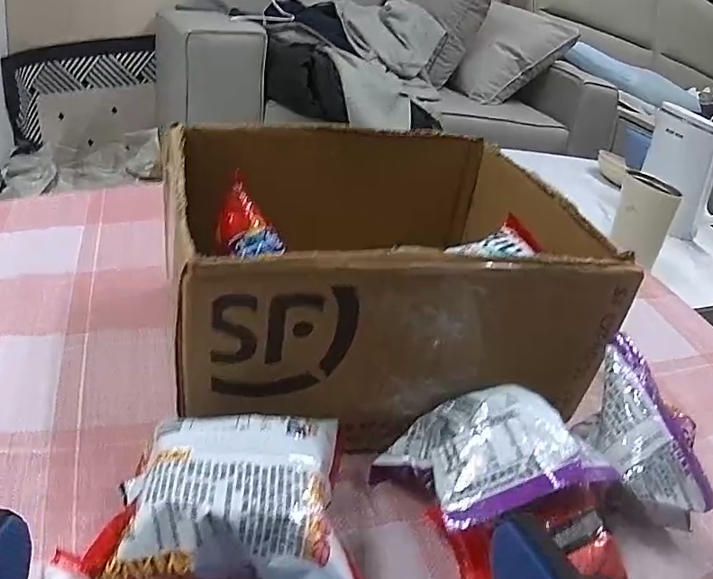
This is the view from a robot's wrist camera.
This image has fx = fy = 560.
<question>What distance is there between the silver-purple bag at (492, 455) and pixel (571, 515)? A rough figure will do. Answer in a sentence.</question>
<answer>The distance is about 7 centimeters.</answer>
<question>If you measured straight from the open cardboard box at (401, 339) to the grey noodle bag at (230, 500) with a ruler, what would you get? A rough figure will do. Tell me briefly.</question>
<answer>Just about 12 centimeters.</answer>
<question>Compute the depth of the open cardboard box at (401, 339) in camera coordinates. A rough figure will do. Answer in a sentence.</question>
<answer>It's 27 centimeters away.</answer>
